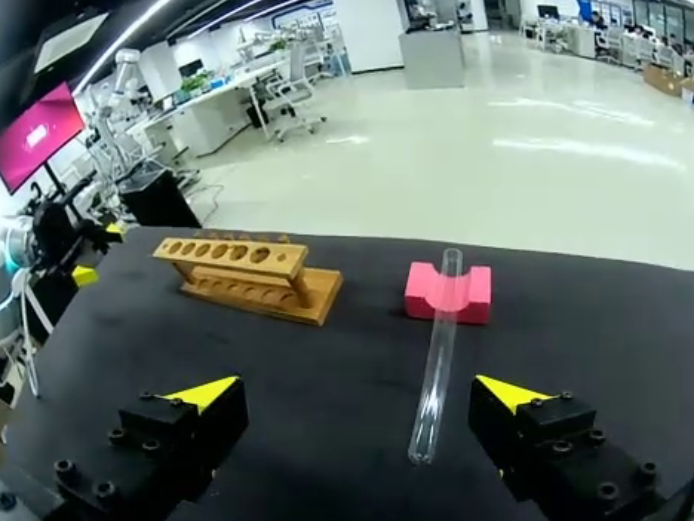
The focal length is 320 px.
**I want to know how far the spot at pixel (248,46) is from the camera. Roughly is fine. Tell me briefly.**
I'd say 3.7 m.

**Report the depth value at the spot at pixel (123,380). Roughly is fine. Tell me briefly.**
Close to 0.3 m.

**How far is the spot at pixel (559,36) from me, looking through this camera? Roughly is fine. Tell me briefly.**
Estimated at 3.7 m.

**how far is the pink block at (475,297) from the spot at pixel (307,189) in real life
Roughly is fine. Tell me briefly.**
2.0 m

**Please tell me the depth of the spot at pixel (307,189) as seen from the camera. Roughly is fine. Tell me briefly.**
2.2 m or so.

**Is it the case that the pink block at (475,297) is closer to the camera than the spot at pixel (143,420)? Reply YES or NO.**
NO

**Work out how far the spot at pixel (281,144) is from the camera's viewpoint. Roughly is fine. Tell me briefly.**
Close to 2.9 m.

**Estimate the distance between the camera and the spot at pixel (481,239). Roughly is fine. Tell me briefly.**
Looks like 1.4 m.

